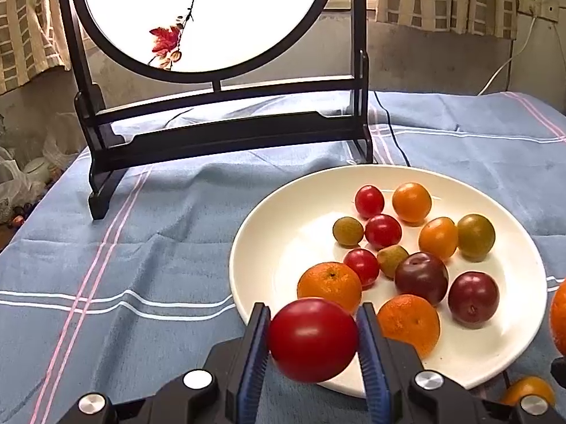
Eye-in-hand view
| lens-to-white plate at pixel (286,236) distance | 12.5 inches |
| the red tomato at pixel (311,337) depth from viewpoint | 4.1 inches |
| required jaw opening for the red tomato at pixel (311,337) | 1.1 inches |
